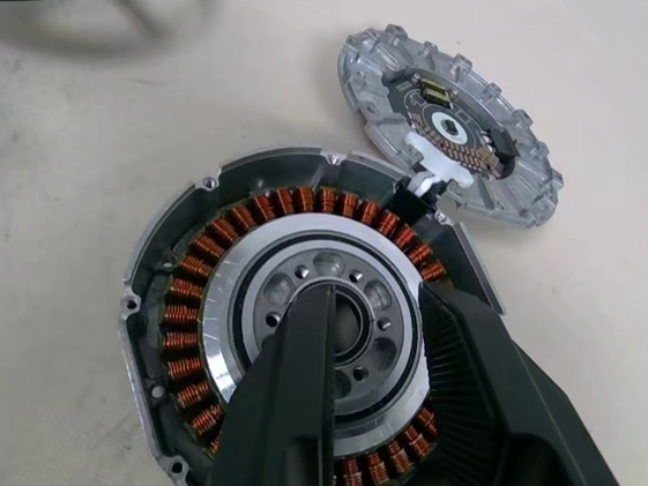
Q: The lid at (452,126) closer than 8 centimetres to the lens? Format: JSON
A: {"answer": false}
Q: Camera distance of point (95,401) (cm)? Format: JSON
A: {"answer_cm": 10.8}
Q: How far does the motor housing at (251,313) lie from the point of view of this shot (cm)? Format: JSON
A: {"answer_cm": 10.5}
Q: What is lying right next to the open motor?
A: A round, see-through cover with a circuit board in it is next to the motor.
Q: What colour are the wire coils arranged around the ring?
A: Copper orange
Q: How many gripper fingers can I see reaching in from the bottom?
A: There are two gripper fingers.
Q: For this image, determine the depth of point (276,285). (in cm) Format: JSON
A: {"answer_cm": 11.1}
